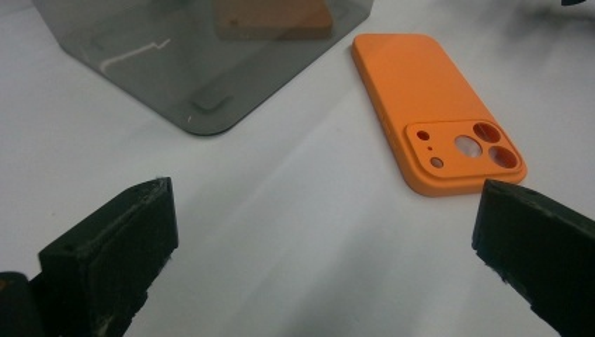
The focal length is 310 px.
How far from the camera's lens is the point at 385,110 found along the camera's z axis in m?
0.200

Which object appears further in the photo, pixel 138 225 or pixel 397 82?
pixel 397 82

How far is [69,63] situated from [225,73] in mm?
111

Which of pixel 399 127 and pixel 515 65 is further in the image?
pixel 515 65

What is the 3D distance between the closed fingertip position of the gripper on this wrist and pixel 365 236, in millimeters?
59

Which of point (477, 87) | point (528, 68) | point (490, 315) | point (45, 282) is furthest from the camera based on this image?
point (528, 68)

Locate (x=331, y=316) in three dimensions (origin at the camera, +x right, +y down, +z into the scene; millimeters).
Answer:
(15, 66, 135)

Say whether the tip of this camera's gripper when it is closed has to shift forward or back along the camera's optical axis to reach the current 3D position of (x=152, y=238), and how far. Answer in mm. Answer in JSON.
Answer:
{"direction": "back", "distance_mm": 39}

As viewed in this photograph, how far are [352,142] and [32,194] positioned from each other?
0.588 ft

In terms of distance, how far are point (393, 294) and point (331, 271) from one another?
31 mm

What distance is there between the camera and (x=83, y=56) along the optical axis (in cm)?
21.3

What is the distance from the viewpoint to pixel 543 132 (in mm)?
217

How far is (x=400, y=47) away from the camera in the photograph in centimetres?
24.6

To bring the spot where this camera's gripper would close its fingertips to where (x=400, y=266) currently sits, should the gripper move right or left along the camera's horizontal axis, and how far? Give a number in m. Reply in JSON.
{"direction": "right", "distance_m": 0.042}

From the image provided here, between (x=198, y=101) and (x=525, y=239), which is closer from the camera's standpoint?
(x=525, y=239)

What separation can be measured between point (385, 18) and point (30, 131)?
29.6 centimetres

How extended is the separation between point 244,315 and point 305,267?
34 millimetres

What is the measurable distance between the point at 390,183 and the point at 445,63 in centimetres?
12.2

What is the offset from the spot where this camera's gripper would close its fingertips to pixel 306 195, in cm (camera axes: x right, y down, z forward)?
(-0.5, 0.8, 5.6)

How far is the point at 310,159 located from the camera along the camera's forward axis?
185 millimetres

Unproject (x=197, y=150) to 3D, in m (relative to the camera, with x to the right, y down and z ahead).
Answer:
(-0.060, -0.011, 0.181)

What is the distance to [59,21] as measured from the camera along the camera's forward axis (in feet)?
0.647

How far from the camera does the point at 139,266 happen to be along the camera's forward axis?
70 mm

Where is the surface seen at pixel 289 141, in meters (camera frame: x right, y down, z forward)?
(-0.005, -0.017, 0.191)

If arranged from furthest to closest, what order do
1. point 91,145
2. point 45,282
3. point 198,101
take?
point 198,101
point 91,145
point 45,282

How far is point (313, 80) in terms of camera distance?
22.8cm

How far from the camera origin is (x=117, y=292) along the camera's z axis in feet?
0.202
